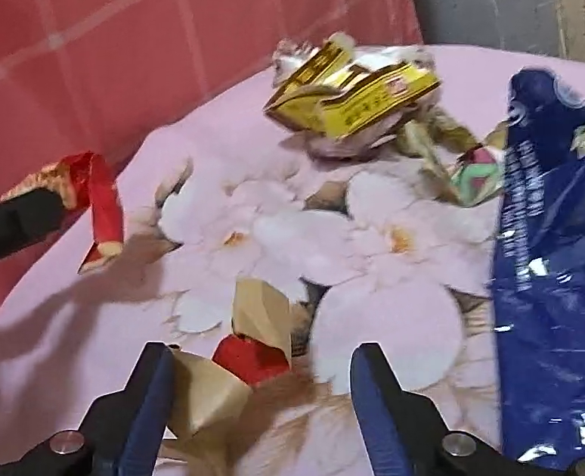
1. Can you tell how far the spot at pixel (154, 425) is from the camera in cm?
The depth at the spot at pixel (154, 425) is 9.3 centimeters.
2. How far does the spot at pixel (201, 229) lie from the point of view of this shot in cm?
The camera is separated from the spot at pixel (201, 229) by 21.2 centimeters.
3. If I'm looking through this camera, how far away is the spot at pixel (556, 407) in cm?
From where the picture was taken, the spot at pixel (556, 407) is about 9.6 centimeters away.
